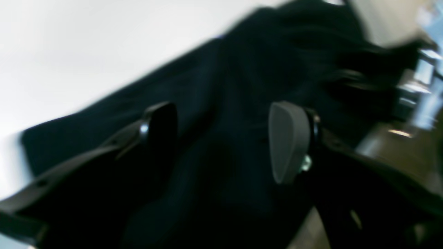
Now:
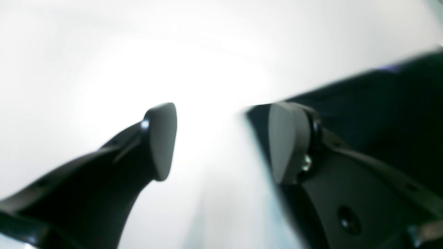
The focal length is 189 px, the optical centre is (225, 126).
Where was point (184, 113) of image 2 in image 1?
out of view
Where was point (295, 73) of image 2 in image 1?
[97, 63]
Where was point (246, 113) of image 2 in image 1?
[24, 142]
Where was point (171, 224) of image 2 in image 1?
out of view
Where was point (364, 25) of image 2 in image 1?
out of view
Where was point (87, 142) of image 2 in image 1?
out of view
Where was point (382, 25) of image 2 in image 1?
out of view
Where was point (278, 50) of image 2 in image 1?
[65, 37]
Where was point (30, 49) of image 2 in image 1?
out of view
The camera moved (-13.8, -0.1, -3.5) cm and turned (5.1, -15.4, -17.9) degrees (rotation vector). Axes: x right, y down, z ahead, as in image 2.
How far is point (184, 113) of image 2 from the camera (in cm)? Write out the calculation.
Match in image 1: out of view, so can't triangulate
Depth ≈ 21.1 cm
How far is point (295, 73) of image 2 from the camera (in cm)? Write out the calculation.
Match in image 1: (97, 63)
Lens distortion: small
Without the rotation = (97, 63) rotated by (-5.1, 15.4, 17.9) degrees = (181, 63)
Disparity in x = 181 - 295 = -114 px
Pixels from centre = 181 - 225 = -44 px
Depth = (focal length * move right - pixels from centre * move ahead) / disparity = (189 * (-13.8) - (-44) * (-3.5)) / (-114) = (-2608.2 - 154) / (-114) = -2762.2 / (-114) = 24.2 cm
